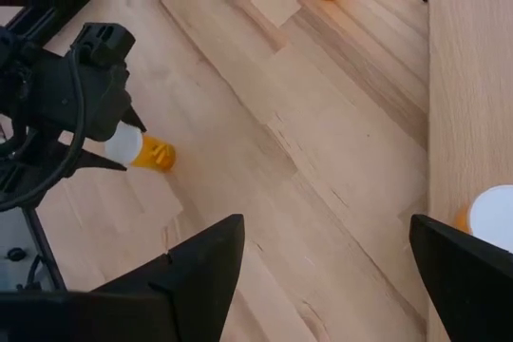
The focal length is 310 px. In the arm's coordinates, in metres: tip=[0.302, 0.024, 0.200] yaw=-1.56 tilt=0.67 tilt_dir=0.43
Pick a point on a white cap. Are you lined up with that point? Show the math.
White cap: pixel (511, 217)
Where the gripper would land if lowered vertically: (378, 240)
Error right in the image ≈ 0.086 m
Error up in the image ≈ 0.009 m
Image right, in the arm's axes = (cos(yaw), sin(yaw)) = (cos(-1.56), sin(-1.56)) = (0.011, -1.000)
Image up, in the arm's axes = (-sin(yaw), cos(yaw)) = (1.000, 0.011)
Move = error right × image right + error up × image up = 0.086 × (0.011, -1.000) + 0.009 × (1.000, 0.011) = (0.010, -0.086) m
Goal = tip + move = (0.302, 0.024) + (0.010, -0.086) = (0.312, -0.062) m
Distance to move = √(0.010² + (-0.086)²) = 0.087 m
Lined up (within 0.02 m)? 0.087 ≥ 0.02, so no
